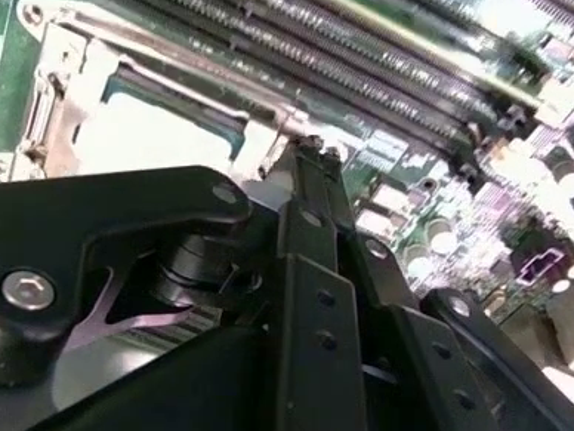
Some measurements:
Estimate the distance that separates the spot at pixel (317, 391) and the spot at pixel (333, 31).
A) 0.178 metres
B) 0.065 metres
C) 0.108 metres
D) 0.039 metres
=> C
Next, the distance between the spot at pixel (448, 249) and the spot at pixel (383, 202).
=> 0.027 metres
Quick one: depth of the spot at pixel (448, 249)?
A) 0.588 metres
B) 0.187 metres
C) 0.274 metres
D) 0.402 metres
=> B
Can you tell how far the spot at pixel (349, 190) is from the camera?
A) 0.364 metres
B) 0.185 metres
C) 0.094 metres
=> B
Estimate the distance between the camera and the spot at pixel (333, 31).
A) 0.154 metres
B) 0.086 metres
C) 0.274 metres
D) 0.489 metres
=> A
